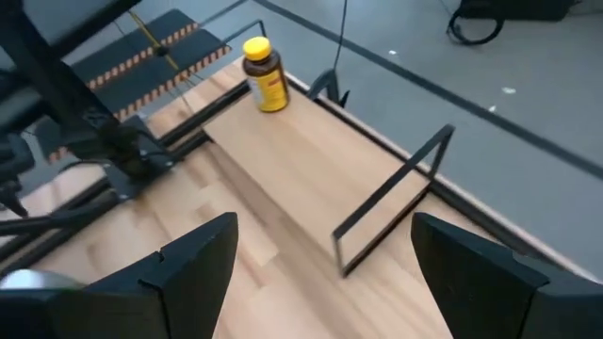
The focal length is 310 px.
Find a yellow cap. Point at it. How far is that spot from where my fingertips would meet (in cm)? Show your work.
Where the fingertips would meet: pixel (328, 222), depth ≈ 10.9 cm
Yellow cap: pixel (256, 46), depth ≈ 53.4 cm
Ahead = object depth - fingertip depth = 53.4 - 10.9 = 42.5 cm
Right of the fingertips ≈ -8.4 cm
Down from the fingertips ≈ -23.4 cm
Straight-line distance = sqrt(ahead^2 + right^2 + down^2) = sqrt(42.5^2 + (-8.4)^2 + (-23.4)^2) = 49.2 cm
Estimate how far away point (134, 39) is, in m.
2.473
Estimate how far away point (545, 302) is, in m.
0.056
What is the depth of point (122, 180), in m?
0.623
